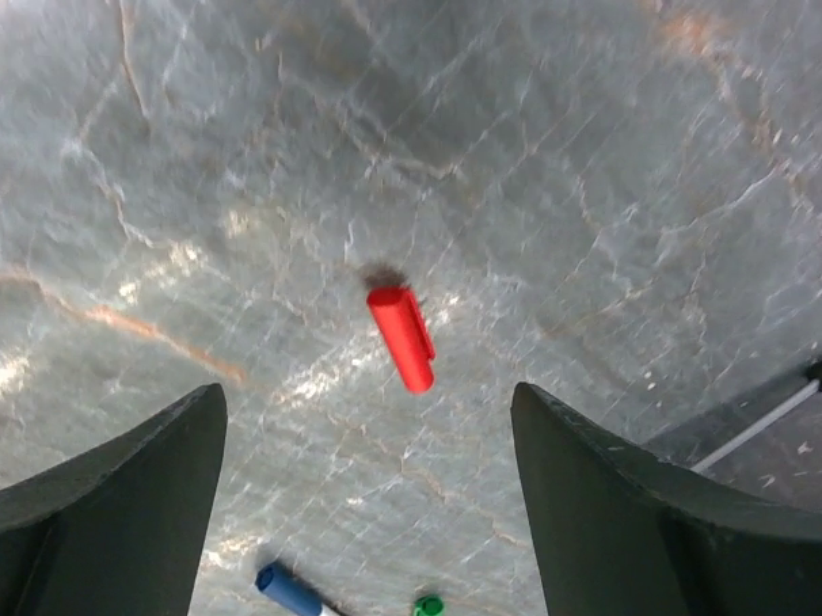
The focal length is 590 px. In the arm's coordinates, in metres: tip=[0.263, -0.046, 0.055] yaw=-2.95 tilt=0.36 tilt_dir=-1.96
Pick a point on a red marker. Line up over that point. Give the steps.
Red marker: pixel (392, 301)
Going straight down, the gripper lands at: (338, 304)
Offset right in the image ≈ 0.015 m
Offset up in the image ≈ 0.004 m
Image right, in the arm's axes = (cos(yaw), sin(yaw)) = (cos(-2.95), sin(-2.95)) = (-0.982, -0.190)
Image up, in the arm's axes = (-sin(yaw), cos(yaw)) = (0.190, -0.982)
Move = offset right · image right + offset up · image up = 0.015 · (-0.982, -0.190) + 0.004 · (0.190, -0.982) = (-0.014, -0.007) m
Goal = tip + move = (0.263, -0.046) + (-0.014, -0.007) = (0.249, -0.053) m
Distance to move = √((-0.014)² + (-0.007)²) = 0.016 m
Lined up already (within 0.02 m)? 0.016 < 0.02, so yes
